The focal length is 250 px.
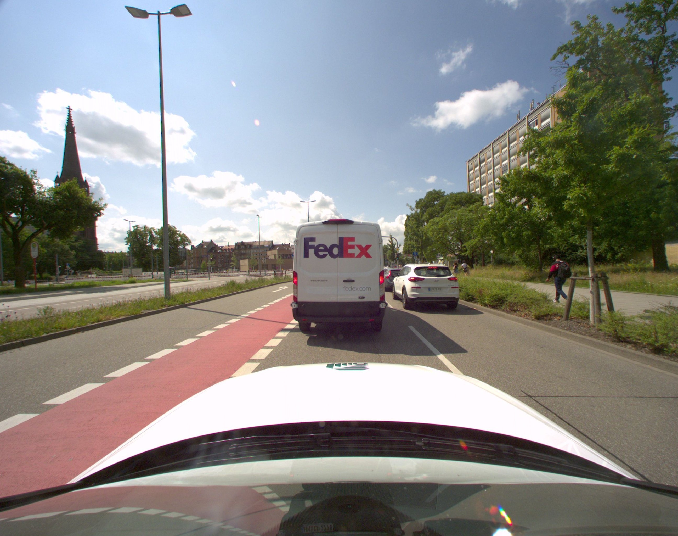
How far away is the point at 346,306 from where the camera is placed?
5200 millimetres

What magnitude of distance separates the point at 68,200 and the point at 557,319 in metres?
35.4

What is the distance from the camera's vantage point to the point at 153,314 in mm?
8477

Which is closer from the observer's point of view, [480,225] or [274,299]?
[274,299]

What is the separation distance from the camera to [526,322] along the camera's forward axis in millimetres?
6555

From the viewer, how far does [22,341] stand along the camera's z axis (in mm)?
5064

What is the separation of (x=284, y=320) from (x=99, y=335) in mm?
4161

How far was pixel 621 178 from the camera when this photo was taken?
525cm

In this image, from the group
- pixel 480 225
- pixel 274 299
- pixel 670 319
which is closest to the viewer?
pixel 670 319

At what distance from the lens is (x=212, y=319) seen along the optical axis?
25.3ft

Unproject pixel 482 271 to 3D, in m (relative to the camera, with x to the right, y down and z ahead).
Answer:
(12.45, 0.40, 22.68)

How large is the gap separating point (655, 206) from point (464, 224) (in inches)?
650

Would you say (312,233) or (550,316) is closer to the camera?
(312,233)

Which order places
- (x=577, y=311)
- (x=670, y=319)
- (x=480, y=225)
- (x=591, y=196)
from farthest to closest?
1. (x=480, y=225)
2. (x=577, y=311)
3. (x=591, y=196)
4. (x=670, y=319)

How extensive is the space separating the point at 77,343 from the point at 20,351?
754 millimetres

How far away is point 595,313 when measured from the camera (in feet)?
17.8

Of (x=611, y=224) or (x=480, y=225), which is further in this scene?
(x=480, y=225)

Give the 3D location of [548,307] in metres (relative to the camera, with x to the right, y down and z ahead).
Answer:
(5.68, 1.12, 7.05)

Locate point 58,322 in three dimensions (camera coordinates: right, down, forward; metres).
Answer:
(-7.26, 1.40, 6.45)

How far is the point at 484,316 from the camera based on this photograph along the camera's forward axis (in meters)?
7.55

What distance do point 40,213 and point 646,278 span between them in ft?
130

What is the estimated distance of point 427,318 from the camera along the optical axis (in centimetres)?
760

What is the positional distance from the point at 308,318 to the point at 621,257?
30.8m
